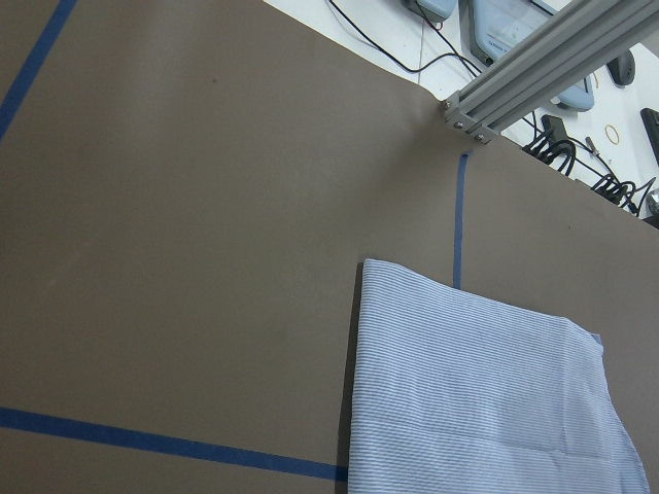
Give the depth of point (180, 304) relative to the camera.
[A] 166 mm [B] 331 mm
[B] 331 mm

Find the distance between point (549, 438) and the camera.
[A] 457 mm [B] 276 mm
[A] 457 mm

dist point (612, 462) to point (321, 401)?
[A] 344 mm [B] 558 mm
[A] 344 mm

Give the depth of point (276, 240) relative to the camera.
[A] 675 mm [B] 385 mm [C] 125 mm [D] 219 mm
[B] 385 mm

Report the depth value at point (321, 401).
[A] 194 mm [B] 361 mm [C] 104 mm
[B] 361 mm

